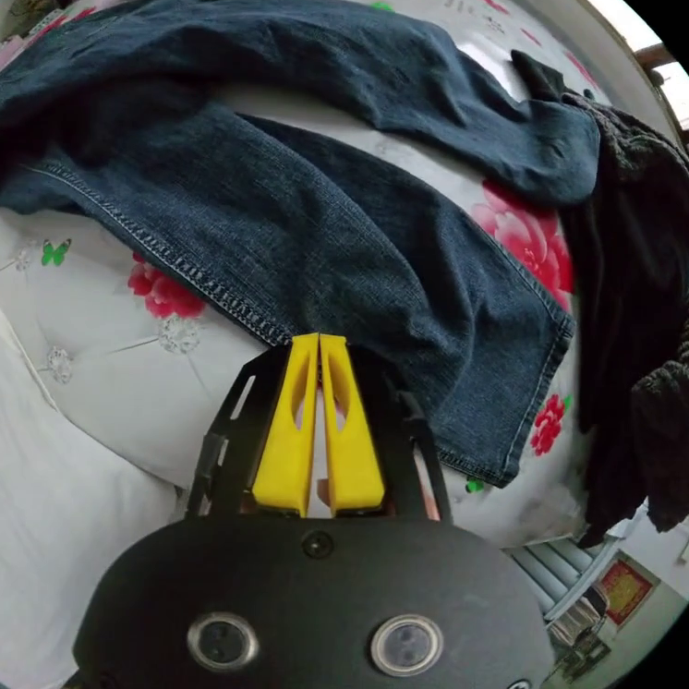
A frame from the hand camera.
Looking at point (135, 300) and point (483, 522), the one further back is point (483, 522).
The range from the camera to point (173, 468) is 7.8 inches.
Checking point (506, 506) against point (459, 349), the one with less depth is point (459, 349).
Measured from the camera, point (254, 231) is 7.9 inches away.
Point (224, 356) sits 8.2 inches from the camera.
